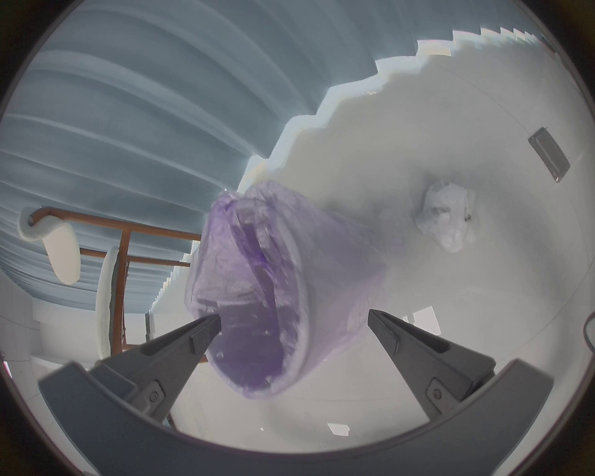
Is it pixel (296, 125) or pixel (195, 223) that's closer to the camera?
Pixel (296, 125)

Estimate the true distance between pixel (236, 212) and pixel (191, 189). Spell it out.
Twenty-two inches

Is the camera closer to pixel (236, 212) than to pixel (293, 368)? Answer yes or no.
No

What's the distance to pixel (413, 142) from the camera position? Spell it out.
Eleven inches

